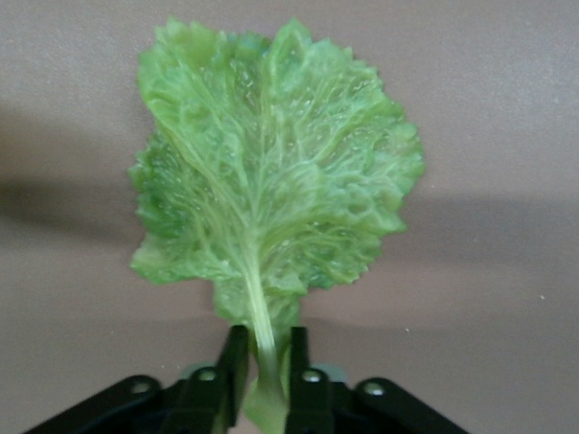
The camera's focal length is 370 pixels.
- Range to the lettuce leaf @ x=274, y=174?
- Approximately 132 millimetres.
- Looking at this photo, what's the depth of the point at x=321, y=335?
- Looks like 170 millimetres.
- Let me check the distance from the lettuce leaf @ x=274, y=174 to the point at x=530, y=409.
- 167 millimetres or so.
